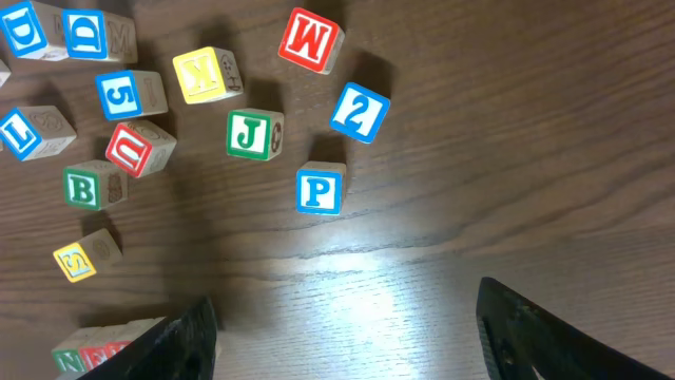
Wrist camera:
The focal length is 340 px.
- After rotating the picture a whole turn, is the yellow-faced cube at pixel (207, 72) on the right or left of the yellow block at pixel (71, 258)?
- Right.
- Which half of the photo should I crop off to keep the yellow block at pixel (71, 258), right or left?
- Right.
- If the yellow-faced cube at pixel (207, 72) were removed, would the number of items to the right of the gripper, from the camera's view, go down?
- No.
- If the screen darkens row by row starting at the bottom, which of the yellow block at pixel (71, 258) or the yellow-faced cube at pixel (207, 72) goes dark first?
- The yellow block.
